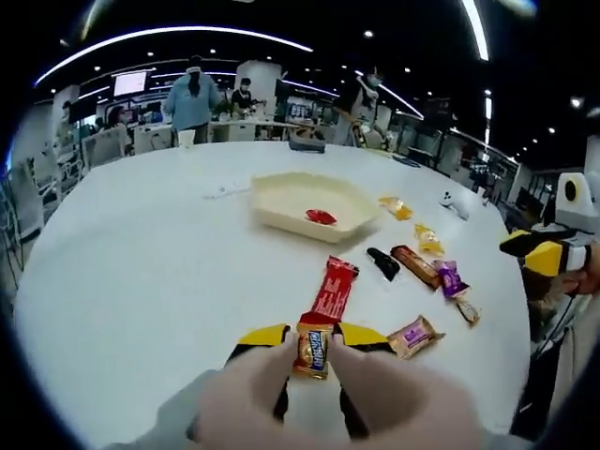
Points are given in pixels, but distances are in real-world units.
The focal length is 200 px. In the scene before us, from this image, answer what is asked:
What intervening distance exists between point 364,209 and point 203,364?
0.873ft

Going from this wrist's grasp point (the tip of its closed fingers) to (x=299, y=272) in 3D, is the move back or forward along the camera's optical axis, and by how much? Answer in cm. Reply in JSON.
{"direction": "forward", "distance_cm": 6.2}

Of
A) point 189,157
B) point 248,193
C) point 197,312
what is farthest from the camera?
point 189,157

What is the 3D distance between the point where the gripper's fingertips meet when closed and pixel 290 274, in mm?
62

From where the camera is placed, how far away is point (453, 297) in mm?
158

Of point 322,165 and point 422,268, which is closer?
point 422,268

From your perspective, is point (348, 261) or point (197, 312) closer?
point (197, 312)

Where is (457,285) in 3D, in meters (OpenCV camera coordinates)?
(0.163, 0.058, 0.164)

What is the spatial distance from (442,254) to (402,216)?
8.7 cm

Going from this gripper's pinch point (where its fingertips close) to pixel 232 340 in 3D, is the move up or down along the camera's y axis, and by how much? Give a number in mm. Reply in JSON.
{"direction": "down", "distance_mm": 33}

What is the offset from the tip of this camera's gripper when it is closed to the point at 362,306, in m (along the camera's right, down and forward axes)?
(0.050, 0.014, 0.034)

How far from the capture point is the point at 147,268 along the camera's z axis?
0.170 metres

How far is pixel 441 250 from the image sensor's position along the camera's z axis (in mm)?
213

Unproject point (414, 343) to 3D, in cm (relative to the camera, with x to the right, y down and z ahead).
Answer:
(8.4, 8.8, 12.1)

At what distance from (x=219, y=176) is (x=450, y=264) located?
41.4cm

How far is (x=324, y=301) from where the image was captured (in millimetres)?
150

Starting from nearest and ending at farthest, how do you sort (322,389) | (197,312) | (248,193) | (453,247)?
(322,389) < (197,312) < (453,247) < (248,193)

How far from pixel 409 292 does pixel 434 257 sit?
7.5 cm

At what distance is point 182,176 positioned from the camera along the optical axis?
373 mm

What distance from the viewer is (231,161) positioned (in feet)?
1.432

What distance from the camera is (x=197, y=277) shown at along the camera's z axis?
0.563 ft

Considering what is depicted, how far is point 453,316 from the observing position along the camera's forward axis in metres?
0.141

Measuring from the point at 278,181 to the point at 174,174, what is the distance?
0.937ft

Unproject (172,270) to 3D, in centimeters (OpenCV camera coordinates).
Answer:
(-14.5, 4.2, 17.3)

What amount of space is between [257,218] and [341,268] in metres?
0.130

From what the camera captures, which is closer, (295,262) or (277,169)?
(295,262)

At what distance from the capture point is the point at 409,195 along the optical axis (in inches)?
13.13
